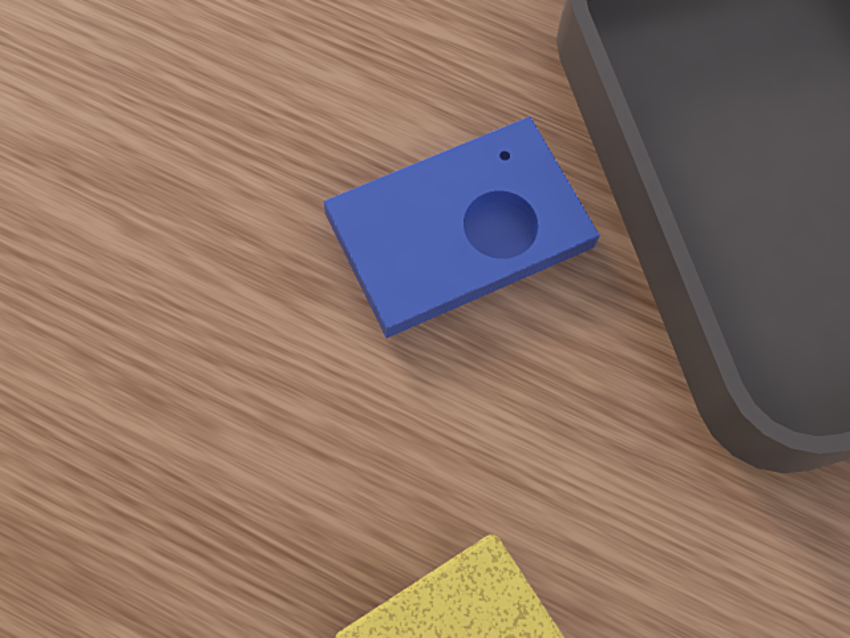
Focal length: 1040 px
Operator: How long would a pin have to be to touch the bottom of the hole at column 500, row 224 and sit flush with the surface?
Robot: 11 millimeters
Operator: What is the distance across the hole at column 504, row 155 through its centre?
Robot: 5 millimeters
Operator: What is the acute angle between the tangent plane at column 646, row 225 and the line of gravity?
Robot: 0 degrees
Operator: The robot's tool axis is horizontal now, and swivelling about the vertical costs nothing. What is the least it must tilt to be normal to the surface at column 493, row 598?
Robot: 90 degrees
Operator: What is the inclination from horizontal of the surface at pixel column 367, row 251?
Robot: 0 degrees
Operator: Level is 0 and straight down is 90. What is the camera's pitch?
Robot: 70 degrees
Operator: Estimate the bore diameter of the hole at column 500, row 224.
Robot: 32 millimeters
